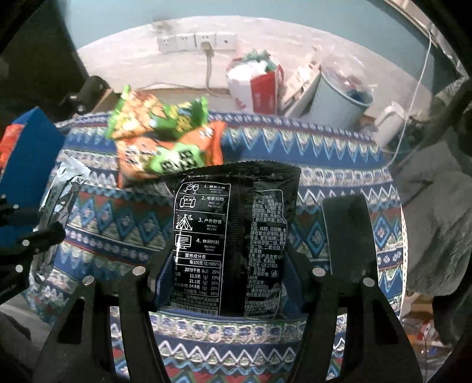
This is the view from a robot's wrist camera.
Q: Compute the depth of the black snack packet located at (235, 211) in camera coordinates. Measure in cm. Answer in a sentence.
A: From the viewpoint of this photo, the black snack packet located at (235, 211) is 10.0 cm away.
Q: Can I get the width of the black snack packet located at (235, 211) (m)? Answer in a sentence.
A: The estimated width of the black snack packet located at (235, 211) is 0.063 m.
